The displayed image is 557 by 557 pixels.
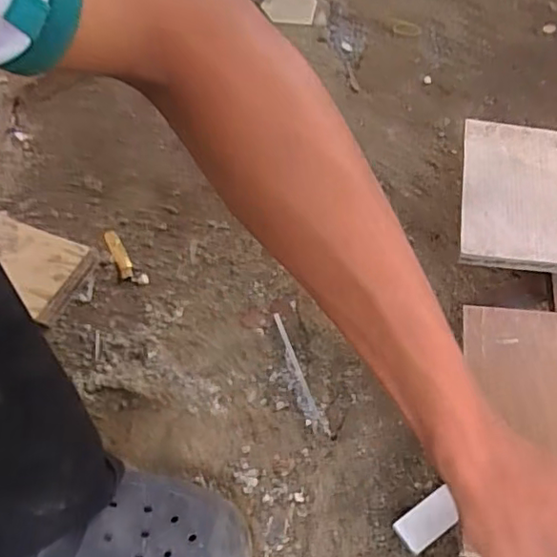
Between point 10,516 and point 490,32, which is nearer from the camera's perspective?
point 10,516

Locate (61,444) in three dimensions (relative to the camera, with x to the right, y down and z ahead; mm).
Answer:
(-120, 99, 359)

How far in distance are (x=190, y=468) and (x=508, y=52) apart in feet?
2.365

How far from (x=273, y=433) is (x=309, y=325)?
0.124m

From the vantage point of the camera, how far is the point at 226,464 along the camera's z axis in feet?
1.899

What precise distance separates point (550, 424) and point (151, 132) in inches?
24.54

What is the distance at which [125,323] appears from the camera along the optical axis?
66.5 centimetres

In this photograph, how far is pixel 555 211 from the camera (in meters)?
0.450

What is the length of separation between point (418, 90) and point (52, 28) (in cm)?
67.5

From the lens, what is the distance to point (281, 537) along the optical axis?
0.534 metres

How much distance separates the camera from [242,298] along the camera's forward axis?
0.660 m

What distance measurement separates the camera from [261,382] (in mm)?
617

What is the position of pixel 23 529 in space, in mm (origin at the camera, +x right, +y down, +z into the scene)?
(-165, 173, 418)

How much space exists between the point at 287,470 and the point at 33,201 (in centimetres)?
44.7

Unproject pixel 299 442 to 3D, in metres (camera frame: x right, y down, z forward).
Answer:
(0.025, 0.167, 0.572)

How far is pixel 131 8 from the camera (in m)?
0.262

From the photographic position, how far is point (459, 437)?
245 mm

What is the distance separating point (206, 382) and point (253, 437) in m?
0.078

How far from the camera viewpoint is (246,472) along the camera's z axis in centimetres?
57.3
